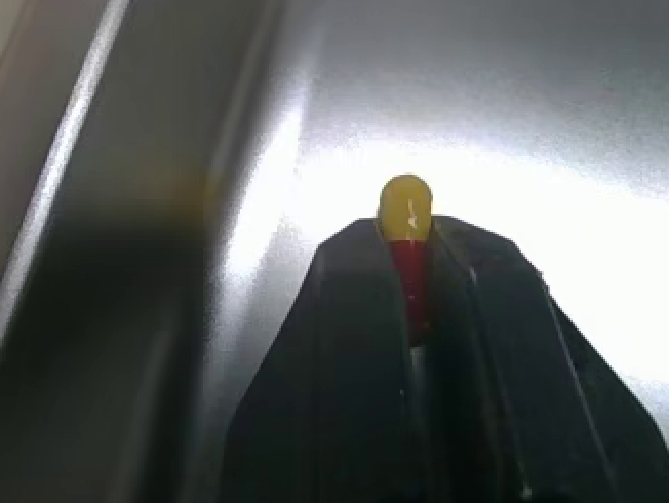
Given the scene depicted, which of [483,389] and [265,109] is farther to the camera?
[265,109]

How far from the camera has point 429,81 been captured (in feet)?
0.36

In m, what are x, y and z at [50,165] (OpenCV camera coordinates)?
(-0.026, -0.008, 0.074)

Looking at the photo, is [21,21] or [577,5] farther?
[577,5]

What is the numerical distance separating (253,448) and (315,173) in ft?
0.16

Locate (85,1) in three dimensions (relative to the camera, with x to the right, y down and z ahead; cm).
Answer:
(-2.4, -2.4, 7.7)

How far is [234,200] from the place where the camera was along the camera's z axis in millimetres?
105

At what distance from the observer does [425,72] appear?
110 millimetres

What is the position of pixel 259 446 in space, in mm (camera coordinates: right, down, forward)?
(-6, 15, 65)

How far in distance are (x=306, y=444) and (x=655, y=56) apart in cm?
7.8

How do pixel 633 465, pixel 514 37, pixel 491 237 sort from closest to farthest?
pixel 633 465 < pixel 491 237 < pixel 514 37

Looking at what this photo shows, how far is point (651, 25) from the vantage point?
111 mm

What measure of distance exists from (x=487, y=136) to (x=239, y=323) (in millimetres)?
41

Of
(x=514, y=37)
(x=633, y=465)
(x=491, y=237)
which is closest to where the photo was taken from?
(x=633, y=465)

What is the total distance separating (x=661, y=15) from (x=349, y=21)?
0.04m

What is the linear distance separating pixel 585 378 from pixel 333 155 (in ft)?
0.16

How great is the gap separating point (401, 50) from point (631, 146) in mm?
34

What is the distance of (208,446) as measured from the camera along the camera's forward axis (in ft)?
0.32

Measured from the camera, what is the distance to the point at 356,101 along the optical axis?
0.357 ft

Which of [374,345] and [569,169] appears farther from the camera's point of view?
[569,169]

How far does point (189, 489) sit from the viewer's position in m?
0.10

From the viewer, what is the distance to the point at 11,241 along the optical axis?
0.07 meters

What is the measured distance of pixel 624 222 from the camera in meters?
0.11
